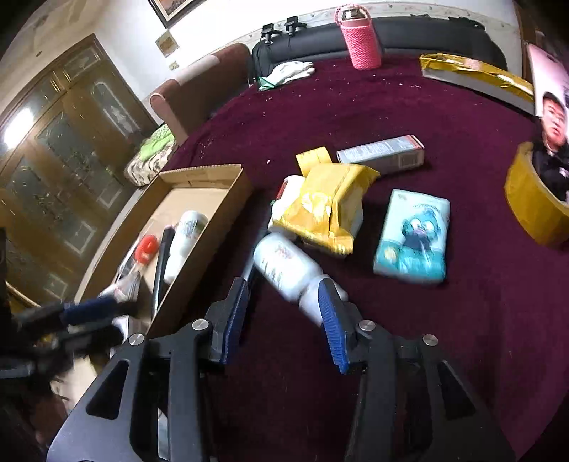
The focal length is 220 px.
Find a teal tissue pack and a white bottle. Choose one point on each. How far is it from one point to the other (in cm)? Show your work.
Teal tissue pack: at (413, 235), depth ≈ 14.5 cm
White bottle: at (285, 267), depth ≈ 15.8 cm
Gap across the image ≈ 10.0 cm
Depth gap = 15.8 - 14.5 = 1.3 cm
Total distance = sqrt(gap across the image^2 + depth gap^2) = sqrt(10.0^2 + 1.3^2) = 10.1 cm
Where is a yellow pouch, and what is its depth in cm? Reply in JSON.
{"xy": [327, 206], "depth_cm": 15.3}
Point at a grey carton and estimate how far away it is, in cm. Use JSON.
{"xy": [381, 153], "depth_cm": 19.3}
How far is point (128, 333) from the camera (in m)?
0.157
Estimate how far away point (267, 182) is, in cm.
27.3
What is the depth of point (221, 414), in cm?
12.8
